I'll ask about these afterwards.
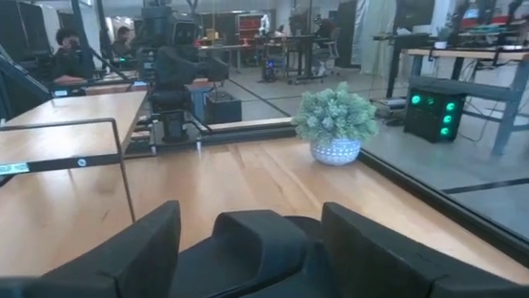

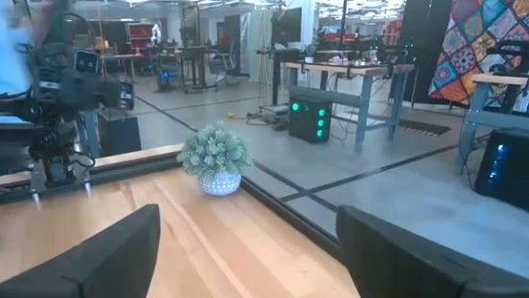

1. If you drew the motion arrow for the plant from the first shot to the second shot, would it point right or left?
left
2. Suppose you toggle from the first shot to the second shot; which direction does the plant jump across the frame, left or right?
left
